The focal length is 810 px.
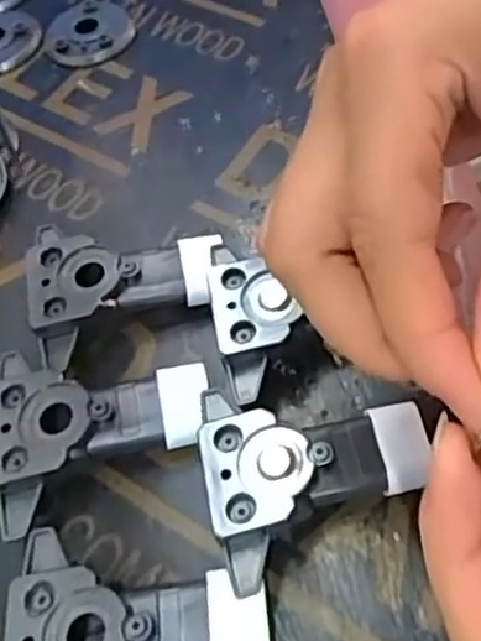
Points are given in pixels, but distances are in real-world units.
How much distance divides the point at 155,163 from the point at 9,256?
0.07 meters

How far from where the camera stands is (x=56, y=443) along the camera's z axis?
0.25 metres

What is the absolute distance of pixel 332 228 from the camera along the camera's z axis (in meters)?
0.17

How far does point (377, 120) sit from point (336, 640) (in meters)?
0.15

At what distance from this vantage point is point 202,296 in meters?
0.28

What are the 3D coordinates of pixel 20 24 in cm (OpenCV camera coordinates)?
(-10.4, -14.1, 38.0)

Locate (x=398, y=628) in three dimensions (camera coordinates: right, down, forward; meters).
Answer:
(0.044, 0.083, 0.232)

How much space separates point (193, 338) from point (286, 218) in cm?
11.9

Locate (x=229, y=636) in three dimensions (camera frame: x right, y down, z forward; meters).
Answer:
(-0.002, 0.082, 0.231)

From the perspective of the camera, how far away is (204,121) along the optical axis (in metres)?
0.34

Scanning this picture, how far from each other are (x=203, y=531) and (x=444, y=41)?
164 mm

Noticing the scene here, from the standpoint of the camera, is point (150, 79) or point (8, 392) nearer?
point (8, 392)

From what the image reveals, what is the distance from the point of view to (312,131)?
177 millimetres

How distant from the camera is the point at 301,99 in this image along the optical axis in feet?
1.08

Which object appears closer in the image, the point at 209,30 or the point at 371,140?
the point at 371,140

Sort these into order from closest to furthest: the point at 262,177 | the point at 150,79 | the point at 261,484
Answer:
the point at 261,484 → the point at 262,177 → the point at 150,79

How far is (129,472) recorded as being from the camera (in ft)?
0.88

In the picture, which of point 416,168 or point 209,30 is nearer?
point 416,168

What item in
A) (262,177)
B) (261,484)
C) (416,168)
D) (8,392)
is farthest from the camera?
(262,177)

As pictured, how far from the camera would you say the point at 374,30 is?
0.513 feet

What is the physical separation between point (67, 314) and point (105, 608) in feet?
0.30

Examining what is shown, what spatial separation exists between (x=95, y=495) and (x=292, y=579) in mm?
67

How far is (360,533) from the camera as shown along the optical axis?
245 millimetres
